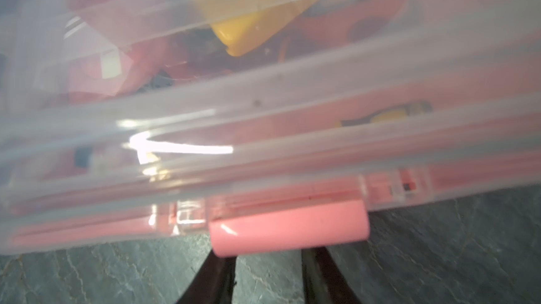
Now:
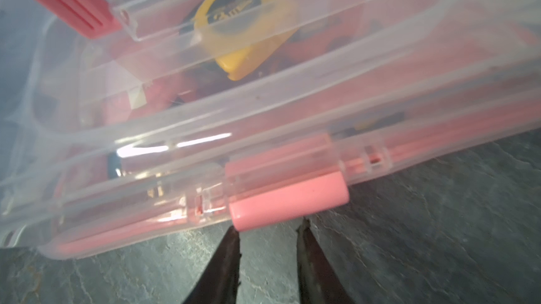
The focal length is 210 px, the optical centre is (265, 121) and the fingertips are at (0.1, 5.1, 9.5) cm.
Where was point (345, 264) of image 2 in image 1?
[358, 263]
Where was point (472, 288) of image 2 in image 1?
out of view
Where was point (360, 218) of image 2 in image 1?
[378, 215]
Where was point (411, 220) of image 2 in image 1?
[438, 222]
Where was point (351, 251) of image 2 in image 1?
[365, 250]
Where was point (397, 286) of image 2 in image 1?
[415, 293]
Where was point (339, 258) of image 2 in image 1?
[351, 257]
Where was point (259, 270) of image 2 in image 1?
[261, 260]
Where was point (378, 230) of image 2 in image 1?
[399, 230]
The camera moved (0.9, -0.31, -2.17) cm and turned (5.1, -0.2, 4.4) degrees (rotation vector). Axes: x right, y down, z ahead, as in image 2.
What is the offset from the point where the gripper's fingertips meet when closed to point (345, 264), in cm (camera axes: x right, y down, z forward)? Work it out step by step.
In image 1: (358, 263)
Lens distortion: small
Corrected for the turn = (358, 263) rotated by (-5.1, 0.2, -4.4) degrees = (377, 284)
Disparity in x = 377 − 345 = 32 px
Pixels from centre = 377 − 265 = 112 px
Depth = (focal length × move right − pixels from centre × move ahead) ÷ disparity = (210 × 0.9 − 112 × (-2.17)) ÷ 32 = (189 − (-243.04)) ÷ 32 = 432.04 ÷ 32 = 13.5 cm
Right of the camera ≈ 5.2 cm
Down from the camera ≈ 8.6 cm
Offset = (right, down, depth) − fingertips = (5.2, 8.6, 13.5) − (0.1, 5.1, 9.5) = (5.1, 3.5, 4.0) cm
Between the fingers? no
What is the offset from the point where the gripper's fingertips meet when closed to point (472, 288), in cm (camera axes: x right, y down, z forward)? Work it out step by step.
In image 1: out of view, so can't triangulate
Depth by eye ≈ 12.1 cm
Right of the camera ≈ 12.0 cm
Down from the camera ≈ 9.1 cm
Offset = (right, down, depth) − fingertips = (12.0, 9.1, 12.1) − (0.1, 5.1, 9.5) = (11.9, 4.0, 2.6) cm
Between the fingers? no
